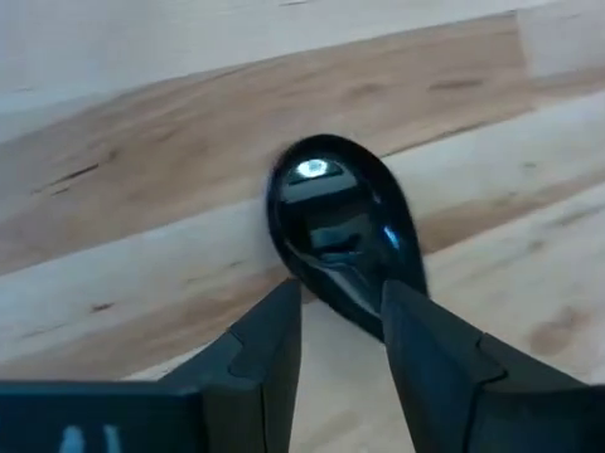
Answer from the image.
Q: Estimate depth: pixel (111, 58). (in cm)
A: Roughly 12.4 centimetres.
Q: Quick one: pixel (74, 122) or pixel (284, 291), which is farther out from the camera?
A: Pixel (74, 122) lies farther out.
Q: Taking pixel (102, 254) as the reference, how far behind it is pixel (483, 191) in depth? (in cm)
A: The gap is 4.7 centimetres.
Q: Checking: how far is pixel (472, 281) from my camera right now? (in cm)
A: Its depth is about 17.8 centimetres.
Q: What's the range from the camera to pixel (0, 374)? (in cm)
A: 12.2 centimetres from the camera.
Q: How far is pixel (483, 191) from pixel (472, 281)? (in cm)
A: The distance is about 4.0 centimetres.
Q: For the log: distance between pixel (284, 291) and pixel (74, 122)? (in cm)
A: Around 8.3 centimetres.
